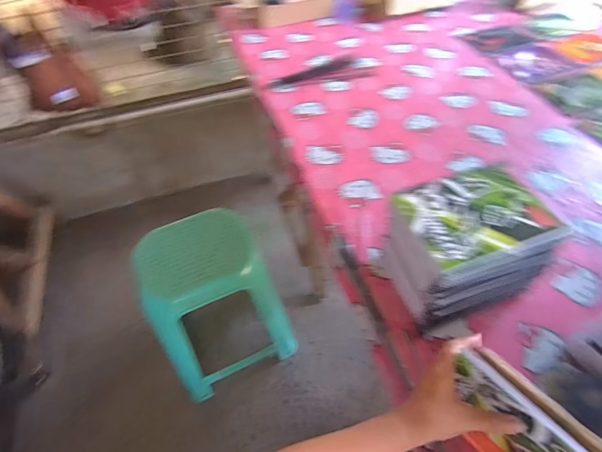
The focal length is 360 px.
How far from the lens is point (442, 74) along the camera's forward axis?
3.504 feet

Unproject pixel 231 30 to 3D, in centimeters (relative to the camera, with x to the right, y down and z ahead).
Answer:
(-24.4, -68.7, 126.7)

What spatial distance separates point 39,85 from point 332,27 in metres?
1.111

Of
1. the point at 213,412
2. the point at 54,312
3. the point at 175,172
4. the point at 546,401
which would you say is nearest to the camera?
the point at 546,401

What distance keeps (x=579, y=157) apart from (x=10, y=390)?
1.743m

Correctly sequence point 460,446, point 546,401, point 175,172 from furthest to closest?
point 175,172 > point 460,446 > point 546,401

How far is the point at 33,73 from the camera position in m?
1.329

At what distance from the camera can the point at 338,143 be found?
867mm

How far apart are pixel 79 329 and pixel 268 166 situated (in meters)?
1.177

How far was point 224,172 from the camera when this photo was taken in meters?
2.012

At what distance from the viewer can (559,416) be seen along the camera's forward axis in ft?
1.281

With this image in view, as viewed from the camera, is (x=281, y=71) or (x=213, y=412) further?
(x=213, y=412)

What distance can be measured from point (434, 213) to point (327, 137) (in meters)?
0.433

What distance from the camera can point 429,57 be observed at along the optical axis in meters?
1.112

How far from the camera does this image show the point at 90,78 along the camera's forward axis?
1.422m

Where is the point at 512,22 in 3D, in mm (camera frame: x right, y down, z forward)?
(738, -710, 1255)

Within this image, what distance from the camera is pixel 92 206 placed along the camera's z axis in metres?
1.818

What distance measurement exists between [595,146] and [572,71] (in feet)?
1.083

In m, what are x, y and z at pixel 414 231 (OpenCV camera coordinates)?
(0.161, 0.007, 0.509)

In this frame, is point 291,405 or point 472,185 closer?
point 472,185

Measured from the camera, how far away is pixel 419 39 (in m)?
1.193

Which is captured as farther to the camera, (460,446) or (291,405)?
(291,405)

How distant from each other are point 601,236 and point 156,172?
1845 mm
